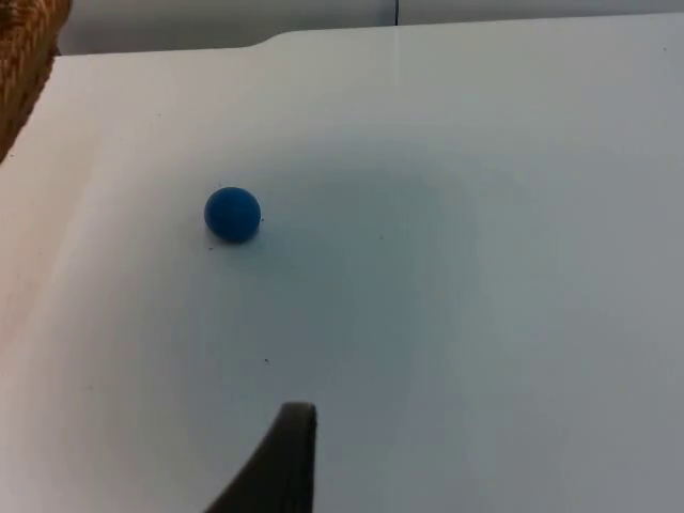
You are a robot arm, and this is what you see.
The breadth of the ball @ x=232, y=214 is about 4 cm.
In camera coordinates, the table @ x=481, y=268 has a depth of 49 cm.
